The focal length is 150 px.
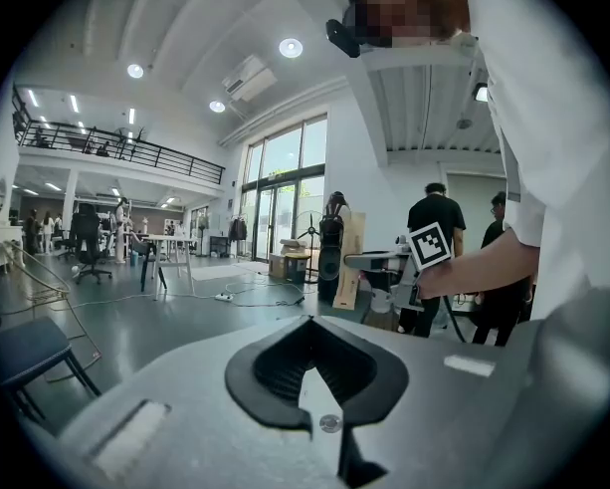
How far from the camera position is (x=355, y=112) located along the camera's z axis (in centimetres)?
274.3

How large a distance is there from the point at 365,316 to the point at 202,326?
6.137 feet

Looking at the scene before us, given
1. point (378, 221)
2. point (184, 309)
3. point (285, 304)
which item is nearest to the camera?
point (184, 309)

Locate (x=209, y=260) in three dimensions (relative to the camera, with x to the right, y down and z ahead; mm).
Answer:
(-2938, 494, 4170)

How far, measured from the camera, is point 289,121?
385.5 centimetres

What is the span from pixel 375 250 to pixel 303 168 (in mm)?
2758

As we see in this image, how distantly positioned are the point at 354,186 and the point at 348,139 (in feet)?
3.823

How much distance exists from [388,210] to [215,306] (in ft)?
10.084

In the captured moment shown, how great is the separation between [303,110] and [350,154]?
2.300 meters

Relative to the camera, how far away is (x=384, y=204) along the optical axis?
2.550m

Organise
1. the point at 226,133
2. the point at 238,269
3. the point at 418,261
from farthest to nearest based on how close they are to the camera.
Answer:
the point at 226,133
the point at 238,269
the point at 418,261

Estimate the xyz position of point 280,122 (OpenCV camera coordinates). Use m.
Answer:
(-0.793, -3.846, 3.905)

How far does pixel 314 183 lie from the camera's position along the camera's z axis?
364.7 cm

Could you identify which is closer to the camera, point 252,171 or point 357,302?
point 357,302

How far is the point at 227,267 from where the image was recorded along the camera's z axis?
11.730 ft

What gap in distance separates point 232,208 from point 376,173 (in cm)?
471.0

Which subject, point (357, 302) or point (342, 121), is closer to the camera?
point (357, 302)

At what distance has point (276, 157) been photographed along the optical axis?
4404 mm

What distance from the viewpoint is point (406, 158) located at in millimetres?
2242

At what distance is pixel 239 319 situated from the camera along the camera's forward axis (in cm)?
134.9

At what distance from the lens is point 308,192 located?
12.249 ft

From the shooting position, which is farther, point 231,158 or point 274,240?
point 231,158

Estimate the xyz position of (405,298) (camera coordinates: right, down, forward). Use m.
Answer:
(0.189, 0.102, 0.242)
